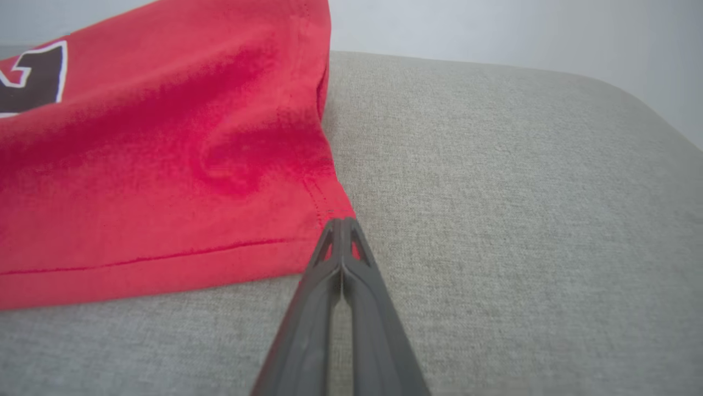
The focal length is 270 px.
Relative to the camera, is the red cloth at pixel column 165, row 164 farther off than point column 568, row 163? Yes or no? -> no
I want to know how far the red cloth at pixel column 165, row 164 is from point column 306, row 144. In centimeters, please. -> roughly 7.1 cm
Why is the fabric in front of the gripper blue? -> It isn't blue; the fabric is red.
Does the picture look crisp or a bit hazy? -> A bit hazy and soft.
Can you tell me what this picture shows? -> A gripper with dark grey fingers points toward a piece of red fabric lying on a grey, woven-looking surface.
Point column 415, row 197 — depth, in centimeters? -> roughly 14.0 cm
